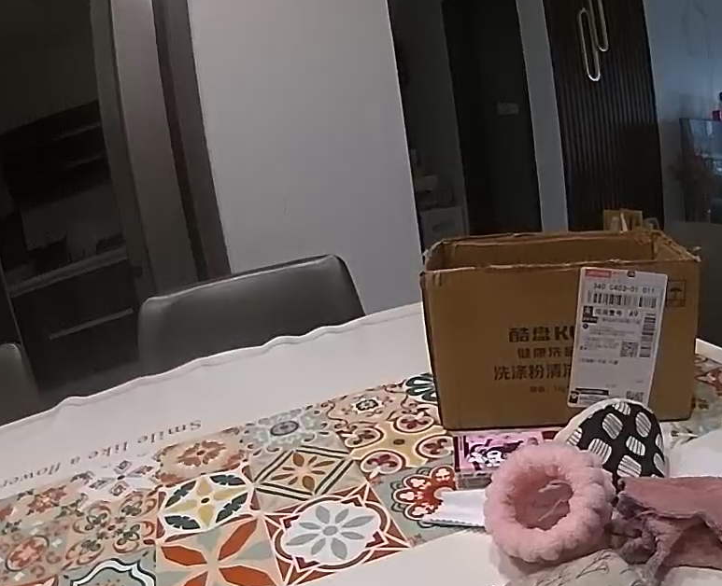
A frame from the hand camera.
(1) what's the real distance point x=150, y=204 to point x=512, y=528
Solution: Approximately 1696mm.
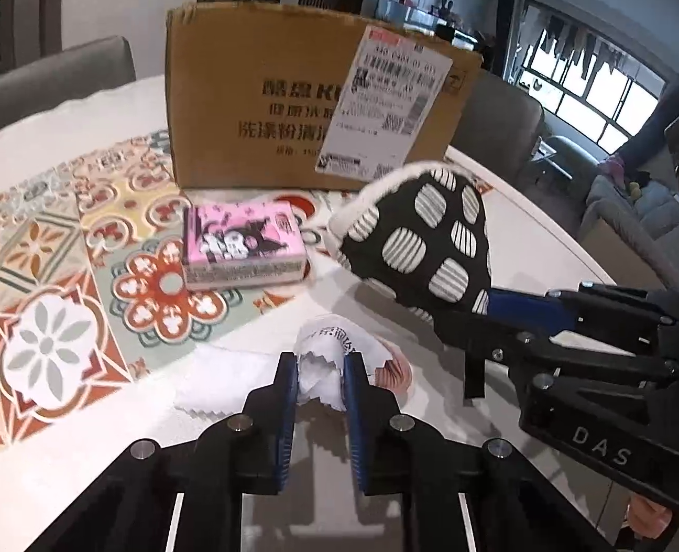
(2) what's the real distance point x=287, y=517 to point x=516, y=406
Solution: Approximately 149mm.
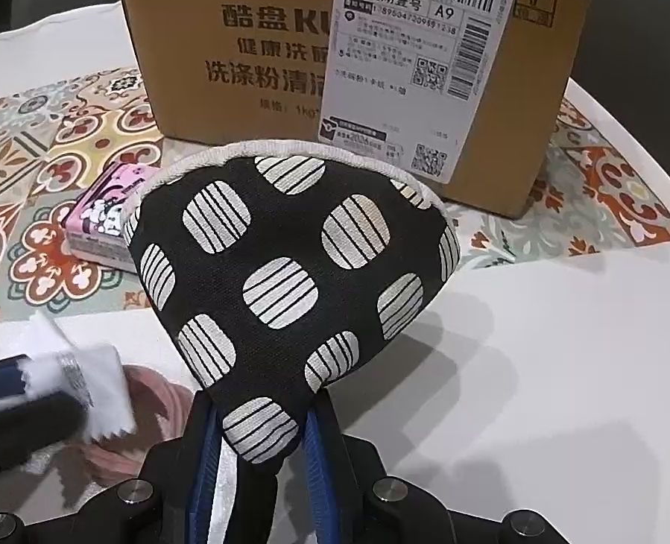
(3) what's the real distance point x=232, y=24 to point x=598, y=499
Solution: Approximately 266mm.
